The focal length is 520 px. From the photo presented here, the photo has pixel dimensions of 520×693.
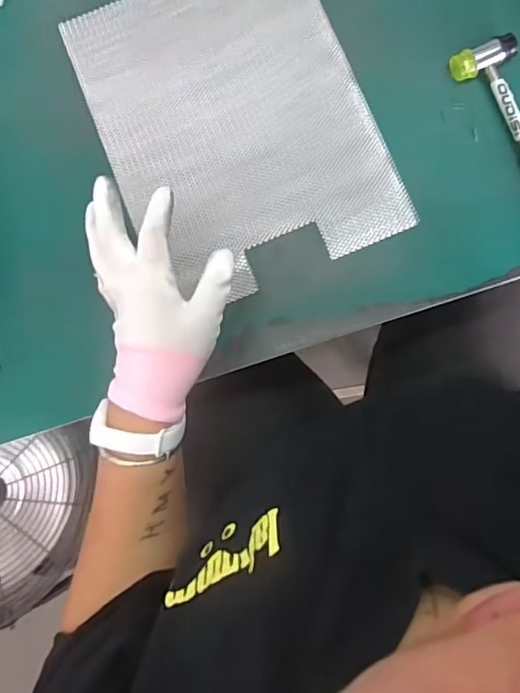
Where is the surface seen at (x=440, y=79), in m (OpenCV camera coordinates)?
(0.176, -0.261, 0.456)

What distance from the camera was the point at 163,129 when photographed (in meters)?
0.49

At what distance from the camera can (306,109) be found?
0.47 metres

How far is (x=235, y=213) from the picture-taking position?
0.48 metres

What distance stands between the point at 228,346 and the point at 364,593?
0.27 meters

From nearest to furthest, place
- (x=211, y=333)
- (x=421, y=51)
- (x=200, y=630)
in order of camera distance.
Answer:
(x=200, y=630) < (x=211, y=333) < (x=421, y=51)

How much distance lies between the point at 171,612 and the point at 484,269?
368mm

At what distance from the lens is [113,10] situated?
1.558 ft

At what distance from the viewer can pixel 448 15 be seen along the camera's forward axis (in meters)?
0.45

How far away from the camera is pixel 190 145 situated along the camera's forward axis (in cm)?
48.2

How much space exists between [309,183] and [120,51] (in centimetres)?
22.7

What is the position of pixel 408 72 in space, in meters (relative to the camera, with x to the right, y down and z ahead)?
(0.147, -0.271, 0.464)

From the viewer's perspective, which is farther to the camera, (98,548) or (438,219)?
(438,219)

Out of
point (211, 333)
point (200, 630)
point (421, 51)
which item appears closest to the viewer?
point (200, 630)

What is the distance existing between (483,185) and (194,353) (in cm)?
31.4

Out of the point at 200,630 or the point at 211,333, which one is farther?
the point at 211,333

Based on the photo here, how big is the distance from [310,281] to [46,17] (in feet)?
1.28

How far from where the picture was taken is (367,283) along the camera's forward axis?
48.1cm

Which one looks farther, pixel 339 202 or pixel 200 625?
pixel 339 202

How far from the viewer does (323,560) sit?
28.4 centimetres

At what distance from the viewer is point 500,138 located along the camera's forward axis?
44.8 cm

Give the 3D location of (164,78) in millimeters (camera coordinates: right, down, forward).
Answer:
(-94, -264, 483)

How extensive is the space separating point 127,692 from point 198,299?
8.89 inches
